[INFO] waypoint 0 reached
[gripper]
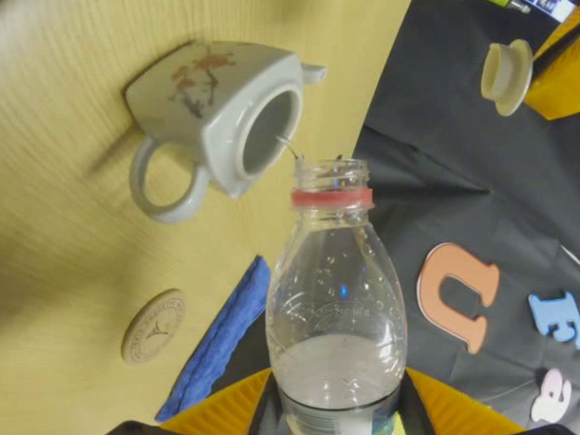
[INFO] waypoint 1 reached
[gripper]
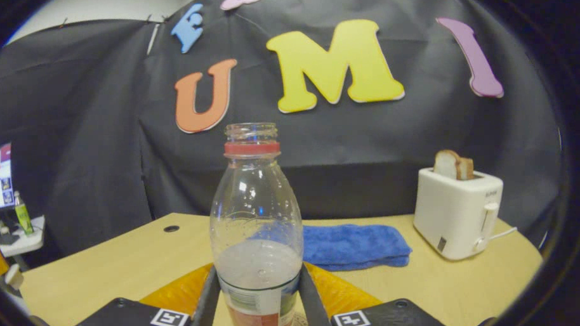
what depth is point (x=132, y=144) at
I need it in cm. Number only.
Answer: 85.8
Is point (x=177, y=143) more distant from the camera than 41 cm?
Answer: yes
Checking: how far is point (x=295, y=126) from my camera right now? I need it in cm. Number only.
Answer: 59.8
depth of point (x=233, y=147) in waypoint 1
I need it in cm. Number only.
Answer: 10.5
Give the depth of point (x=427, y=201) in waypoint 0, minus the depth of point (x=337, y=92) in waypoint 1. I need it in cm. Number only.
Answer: 43.2
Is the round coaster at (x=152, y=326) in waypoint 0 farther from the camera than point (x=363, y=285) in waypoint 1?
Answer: yes
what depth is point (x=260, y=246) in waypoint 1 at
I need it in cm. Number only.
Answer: 9.9
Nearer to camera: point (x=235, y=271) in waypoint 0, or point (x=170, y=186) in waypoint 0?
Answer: point (x=170, y=186) in waypoint 0
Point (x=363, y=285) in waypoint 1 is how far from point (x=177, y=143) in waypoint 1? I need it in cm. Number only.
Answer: 87.7
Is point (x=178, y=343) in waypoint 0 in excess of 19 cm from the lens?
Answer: yes
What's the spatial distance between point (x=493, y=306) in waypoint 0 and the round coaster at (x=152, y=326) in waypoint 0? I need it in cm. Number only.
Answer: 100.5
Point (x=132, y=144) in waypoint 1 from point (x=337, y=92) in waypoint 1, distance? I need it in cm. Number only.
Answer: 103.7
